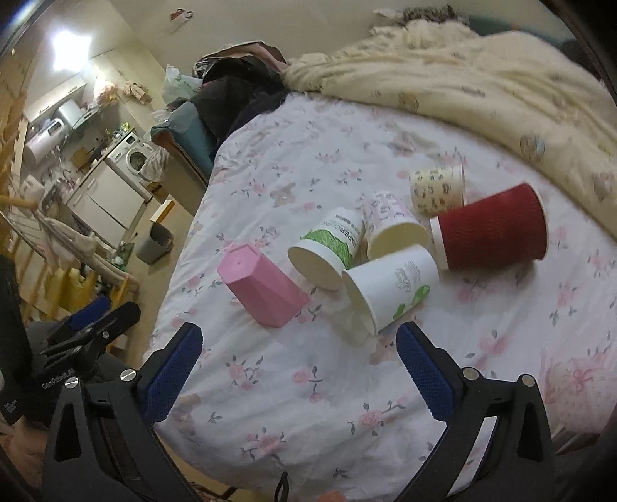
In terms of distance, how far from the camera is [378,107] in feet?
1.57

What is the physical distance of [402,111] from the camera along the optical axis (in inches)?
16.78

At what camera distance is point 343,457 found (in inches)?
6.06

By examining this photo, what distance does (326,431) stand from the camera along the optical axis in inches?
6.83

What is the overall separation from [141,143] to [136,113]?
0.43 meters

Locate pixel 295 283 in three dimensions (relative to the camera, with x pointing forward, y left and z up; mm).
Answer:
(308, 4, -34)

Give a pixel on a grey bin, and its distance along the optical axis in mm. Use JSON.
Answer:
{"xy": [154, 243], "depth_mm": 1339}

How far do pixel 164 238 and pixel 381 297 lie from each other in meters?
1.59

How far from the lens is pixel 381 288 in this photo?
0.623ft

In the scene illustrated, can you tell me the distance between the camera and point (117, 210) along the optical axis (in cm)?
196.1

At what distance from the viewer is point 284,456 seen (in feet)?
0.56

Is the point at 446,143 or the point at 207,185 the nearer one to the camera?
the point at 446,143

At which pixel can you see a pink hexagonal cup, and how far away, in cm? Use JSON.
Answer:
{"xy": [262, 290], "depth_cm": 23.4}

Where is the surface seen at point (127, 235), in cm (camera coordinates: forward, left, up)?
(205.4, 183.3, 23.5)

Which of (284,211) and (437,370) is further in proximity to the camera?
(284,211)

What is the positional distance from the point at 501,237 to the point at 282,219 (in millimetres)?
316

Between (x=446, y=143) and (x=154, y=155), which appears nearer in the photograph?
(x=446, y=143)

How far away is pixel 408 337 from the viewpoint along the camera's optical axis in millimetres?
96

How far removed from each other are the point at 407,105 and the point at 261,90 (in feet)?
2.72

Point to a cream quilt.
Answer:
[482,85]
